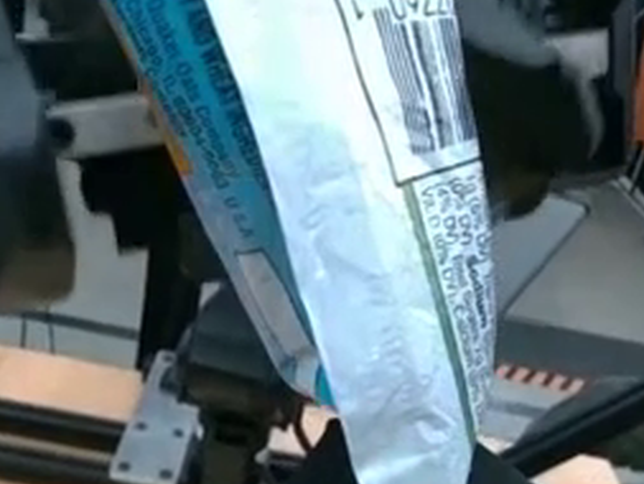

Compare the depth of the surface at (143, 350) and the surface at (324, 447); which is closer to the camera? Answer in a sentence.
In this photo, of the surface at (143, 350) and the surface at (324, 447), the one closer to the camera is the surface at (324, 447).
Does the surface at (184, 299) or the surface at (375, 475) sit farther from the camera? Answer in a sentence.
Comparing the surface at (375, 475) and the surface at (184, 299), the more distant object is the surface at (184, 299).
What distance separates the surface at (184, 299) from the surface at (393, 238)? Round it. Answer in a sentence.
Taking depth into account, the surface at (184, 299) and the surface at (393, 238) are 94 cm apart.
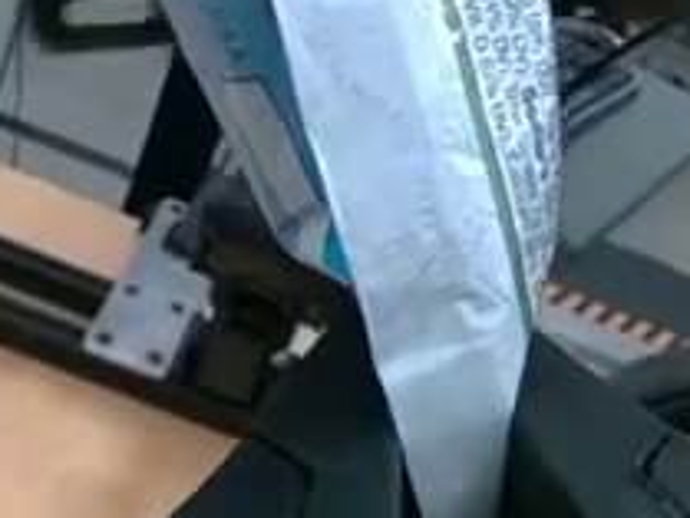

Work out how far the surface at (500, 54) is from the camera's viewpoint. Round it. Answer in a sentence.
The depth of the surface at (500, 54) is 8 cm.
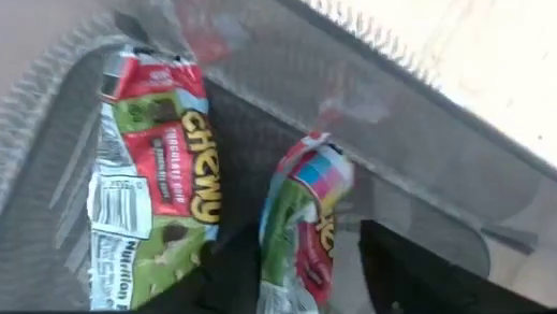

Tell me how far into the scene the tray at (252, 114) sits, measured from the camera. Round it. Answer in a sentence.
In this image, the depth of the tray at (252, 114) is roughly 12 cm.
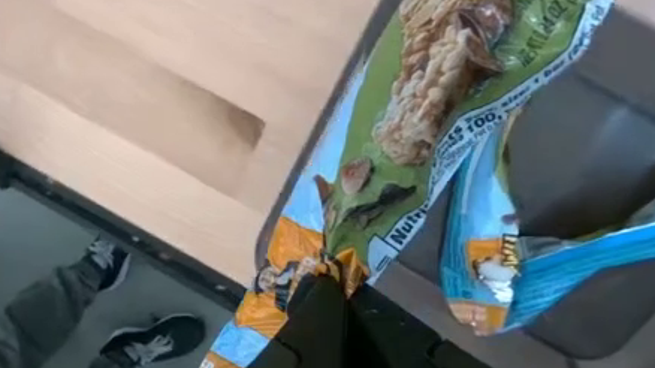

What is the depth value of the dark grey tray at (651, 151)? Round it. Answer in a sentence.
The dark grey tray at (651, 151) appears at a camera distance of 23 cm.
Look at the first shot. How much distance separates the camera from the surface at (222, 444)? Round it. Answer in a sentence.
Seen from the camera, the surface at (222, 444) lies at a depth of 60 cm.
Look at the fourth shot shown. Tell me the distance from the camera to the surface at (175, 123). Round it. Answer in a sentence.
The z-distance from the camera to the surface at (175, 123) is 26 cm.
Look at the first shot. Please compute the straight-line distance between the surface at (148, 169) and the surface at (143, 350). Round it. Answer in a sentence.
The actual distance between the surface at (148, 169) and the surface at (143, 350) is close to 92 cm.
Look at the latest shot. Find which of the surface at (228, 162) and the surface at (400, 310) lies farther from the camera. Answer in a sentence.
Of the two, the surface at (228, 162) and the surface at (400, 310), the farther is the surface at (228, 162).
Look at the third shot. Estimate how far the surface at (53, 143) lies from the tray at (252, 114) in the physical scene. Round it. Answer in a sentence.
The tray at (252, 114) and the surface at (53, 143) are 7 cm apart.
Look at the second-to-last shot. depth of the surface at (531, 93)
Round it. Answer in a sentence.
The z-distance from the camera to the surface at (531, 93) is 14 cm.
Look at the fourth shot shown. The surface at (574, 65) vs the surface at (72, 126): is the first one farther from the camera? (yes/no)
no
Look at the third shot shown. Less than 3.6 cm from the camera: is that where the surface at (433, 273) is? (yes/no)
no
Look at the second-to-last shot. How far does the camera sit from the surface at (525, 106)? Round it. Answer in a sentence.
The depth of the surface at (525, 106) is 14 cm.
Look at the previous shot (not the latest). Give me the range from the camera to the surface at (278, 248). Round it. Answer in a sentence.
From where the picture was taken, the surface at (278, 248) is about 9 cm away.
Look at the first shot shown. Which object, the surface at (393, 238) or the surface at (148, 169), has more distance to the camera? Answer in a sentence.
Checking the surface at (393, 238) against the surface at (148, 169), the farther from the camera turns out to be the surface at (148, 169).
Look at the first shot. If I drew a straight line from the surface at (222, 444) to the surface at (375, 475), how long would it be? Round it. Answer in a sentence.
The surface at (222, 444) and the surface at (375, 475) sit about 54 cm from each other.
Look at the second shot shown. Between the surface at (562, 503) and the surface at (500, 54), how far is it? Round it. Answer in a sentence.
The Euclidean distance from the surface at (500, 54) to the surface at (562, 503) measures 3 cm.
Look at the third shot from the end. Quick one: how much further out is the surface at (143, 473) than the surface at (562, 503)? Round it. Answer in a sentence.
Along the optical axis, the surface at (143, 473) is offset behind the surface at (562, 503) by 50 cm.
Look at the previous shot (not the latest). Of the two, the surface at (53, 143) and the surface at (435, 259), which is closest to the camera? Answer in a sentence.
Of the surface at (53, 143) and the surface at (435, 259), the lower depth value goes to the surface at (435, 259).
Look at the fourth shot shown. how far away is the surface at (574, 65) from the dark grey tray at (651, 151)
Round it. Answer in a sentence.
In the real scene, the dark grey tray at (651, 151) and the surface at (574, 65) are separated by 5 cm, point to point.
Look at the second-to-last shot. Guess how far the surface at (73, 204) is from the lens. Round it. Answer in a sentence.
The estimated depth of the surface at (73, 204) from the camera is 12 cm.
